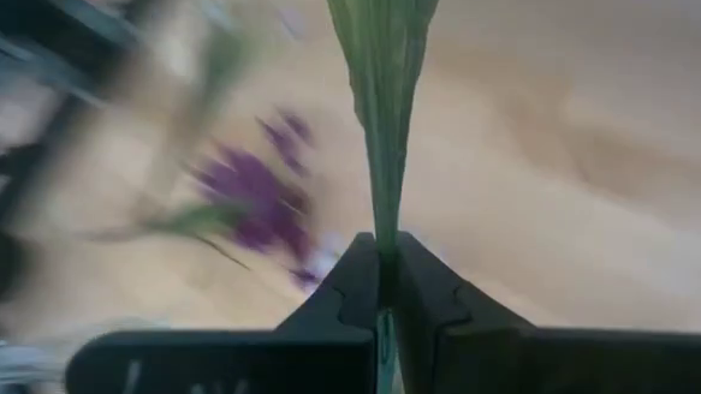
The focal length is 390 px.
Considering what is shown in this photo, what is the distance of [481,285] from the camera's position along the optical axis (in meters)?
0.295

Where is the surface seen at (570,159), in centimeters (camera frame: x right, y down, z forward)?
(17.2, -3.0, 30.2)

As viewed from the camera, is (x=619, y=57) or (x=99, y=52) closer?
(x=619, y=57)

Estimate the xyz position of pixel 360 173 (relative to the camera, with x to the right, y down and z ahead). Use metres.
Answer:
(0.009, -0.022, 0.361)

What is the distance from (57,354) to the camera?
422 mm

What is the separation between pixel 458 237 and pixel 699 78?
0.697 ft

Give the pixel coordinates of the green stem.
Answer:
[380, 124]

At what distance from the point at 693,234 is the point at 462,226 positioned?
149 mm

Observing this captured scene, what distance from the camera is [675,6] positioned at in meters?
0.311

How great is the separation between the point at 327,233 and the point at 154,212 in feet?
0.721

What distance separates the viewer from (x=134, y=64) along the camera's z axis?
0.534 m

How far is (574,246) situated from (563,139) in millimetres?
86

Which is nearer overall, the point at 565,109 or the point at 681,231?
the point at 681,231

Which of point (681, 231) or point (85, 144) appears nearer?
point (681, 231)

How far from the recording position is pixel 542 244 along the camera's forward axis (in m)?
0.290

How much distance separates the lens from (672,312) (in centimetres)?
25.1

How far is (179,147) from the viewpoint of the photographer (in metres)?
0.452

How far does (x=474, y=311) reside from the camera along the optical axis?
65mm
